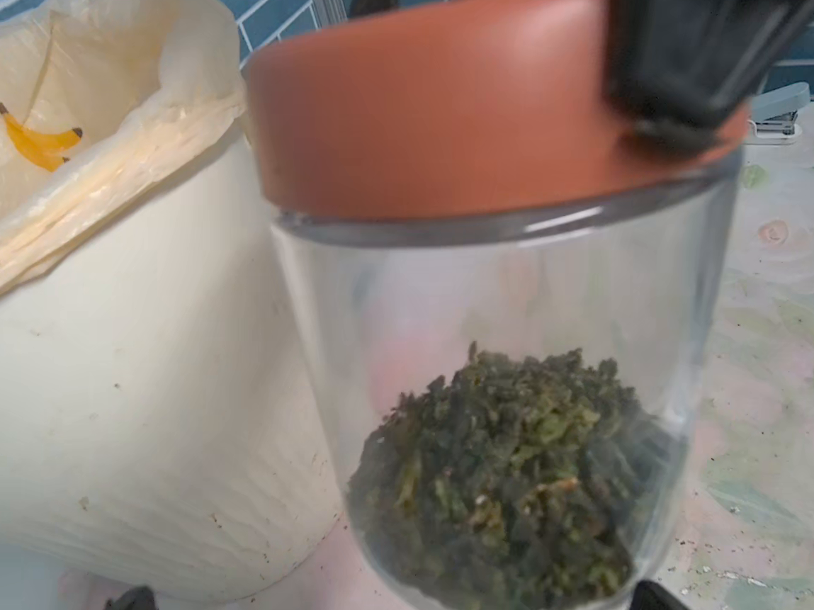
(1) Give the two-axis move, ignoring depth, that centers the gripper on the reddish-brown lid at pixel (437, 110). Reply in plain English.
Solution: 0.005 m to the right and 0.083 m up, then it's aligned.
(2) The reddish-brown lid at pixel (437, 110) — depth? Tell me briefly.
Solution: Maybe 0.058 m.
